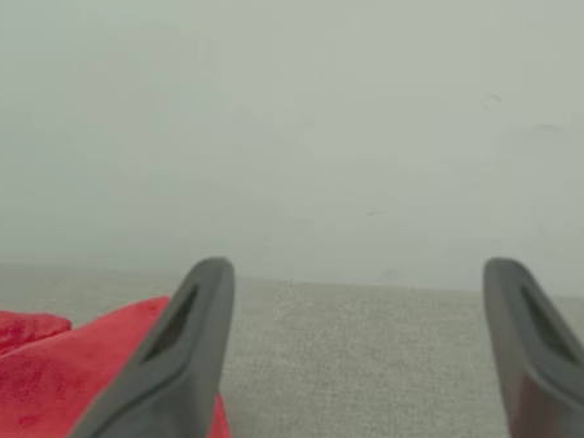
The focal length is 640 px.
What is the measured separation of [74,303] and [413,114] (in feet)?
1.089

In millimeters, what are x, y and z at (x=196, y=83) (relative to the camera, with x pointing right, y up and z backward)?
(-88, 126, -604)

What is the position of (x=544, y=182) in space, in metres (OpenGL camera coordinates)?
(0.238, 0.036, -0.576)

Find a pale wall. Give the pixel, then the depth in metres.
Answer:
(358, 40), 0.562 metres

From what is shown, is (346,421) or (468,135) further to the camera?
(468,135)

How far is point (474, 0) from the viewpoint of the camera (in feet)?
1.744

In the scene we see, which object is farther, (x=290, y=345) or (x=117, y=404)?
(x=290, y=345)

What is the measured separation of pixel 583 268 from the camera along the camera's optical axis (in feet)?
1.967

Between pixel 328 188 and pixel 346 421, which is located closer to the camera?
pixel 346 421

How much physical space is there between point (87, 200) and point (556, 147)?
1.536ft

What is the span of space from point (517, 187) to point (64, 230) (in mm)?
468

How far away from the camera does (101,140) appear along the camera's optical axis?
644mm

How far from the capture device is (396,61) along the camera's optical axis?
0.562 m

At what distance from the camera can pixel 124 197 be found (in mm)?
665

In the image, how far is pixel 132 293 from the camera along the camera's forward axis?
0.446m

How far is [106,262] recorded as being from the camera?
69.8 cm

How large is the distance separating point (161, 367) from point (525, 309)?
5.2 cm

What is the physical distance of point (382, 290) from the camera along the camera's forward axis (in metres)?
0.446
